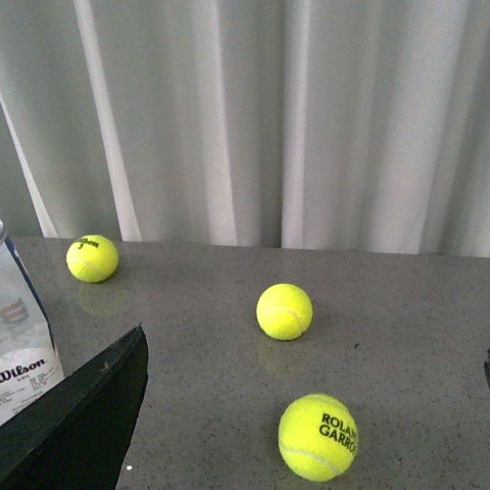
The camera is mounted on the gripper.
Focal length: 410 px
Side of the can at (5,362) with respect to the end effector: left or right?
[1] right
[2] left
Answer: 2
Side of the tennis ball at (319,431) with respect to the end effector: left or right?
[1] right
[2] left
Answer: 1
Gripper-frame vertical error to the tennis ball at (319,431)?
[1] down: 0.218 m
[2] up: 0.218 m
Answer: 1
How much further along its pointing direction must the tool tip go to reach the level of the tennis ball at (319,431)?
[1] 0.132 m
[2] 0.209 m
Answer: 1
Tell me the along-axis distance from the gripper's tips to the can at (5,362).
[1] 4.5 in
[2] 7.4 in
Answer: 1
